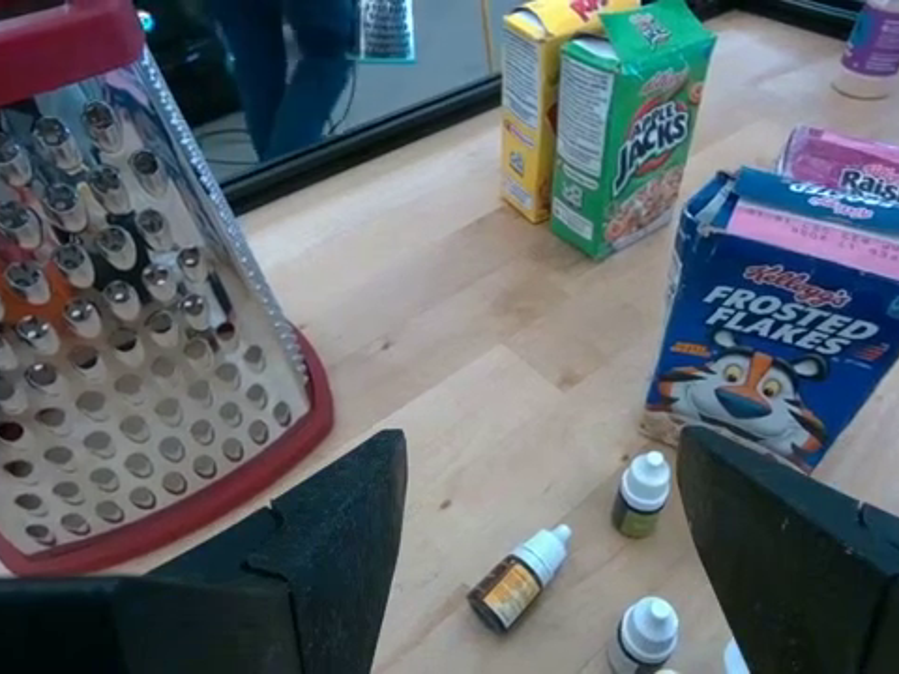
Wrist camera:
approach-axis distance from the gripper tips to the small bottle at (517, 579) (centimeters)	8.3
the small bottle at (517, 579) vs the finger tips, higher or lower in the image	lower
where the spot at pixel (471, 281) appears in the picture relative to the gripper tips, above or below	above
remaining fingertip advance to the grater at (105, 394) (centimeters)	9.7
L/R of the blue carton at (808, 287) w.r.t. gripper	right
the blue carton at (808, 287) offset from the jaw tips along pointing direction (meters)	0.090
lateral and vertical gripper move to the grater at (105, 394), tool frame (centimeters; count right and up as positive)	-14.4, -3.4
